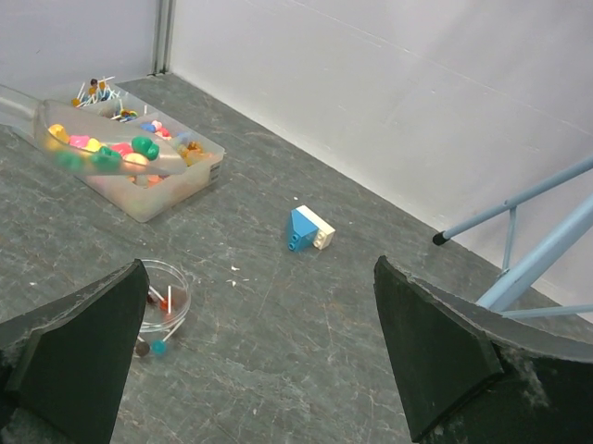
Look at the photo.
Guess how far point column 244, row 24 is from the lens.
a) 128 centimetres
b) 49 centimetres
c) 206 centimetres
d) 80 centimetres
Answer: d
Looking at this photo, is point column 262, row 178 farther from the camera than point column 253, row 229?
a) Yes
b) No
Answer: a
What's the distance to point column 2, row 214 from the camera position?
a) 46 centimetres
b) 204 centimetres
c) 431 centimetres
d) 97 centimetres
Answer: a
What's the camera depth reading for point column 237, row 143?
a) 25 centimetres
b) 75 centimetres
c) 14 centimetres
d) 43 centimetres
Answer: b
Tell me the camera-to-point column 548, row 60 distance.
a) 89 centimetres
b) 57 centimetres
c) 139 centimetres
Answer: b
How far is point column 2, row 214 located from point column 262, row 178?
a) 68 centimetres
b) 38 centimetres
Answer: b
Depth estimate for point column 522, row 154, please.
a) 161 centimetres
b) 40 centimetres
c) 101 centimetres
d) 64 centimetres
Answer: d
